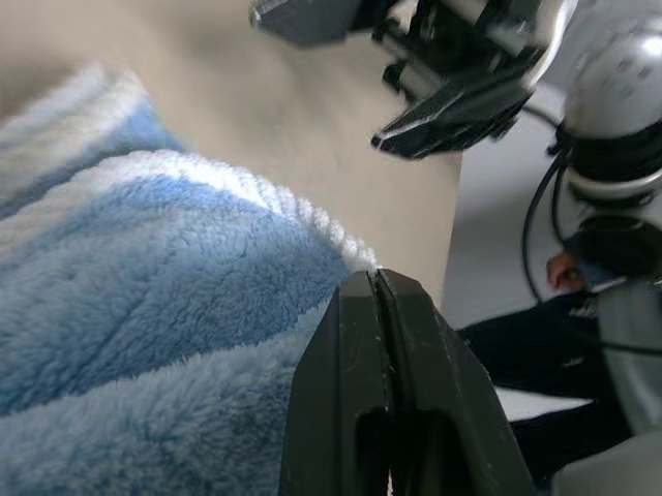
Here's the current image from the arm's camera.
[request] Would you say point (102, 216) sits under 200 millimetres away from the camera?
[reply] Yes
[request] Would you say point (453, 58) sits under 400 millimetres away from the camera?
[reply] Yes
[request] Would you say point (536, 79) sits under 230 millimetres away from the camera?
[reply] Yes
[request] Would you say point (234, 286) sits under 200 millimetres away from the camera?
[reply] Yes
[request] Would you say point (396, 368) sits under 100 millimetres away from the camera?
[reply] Yes
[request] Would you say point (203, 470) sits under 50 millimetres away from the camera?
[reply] No
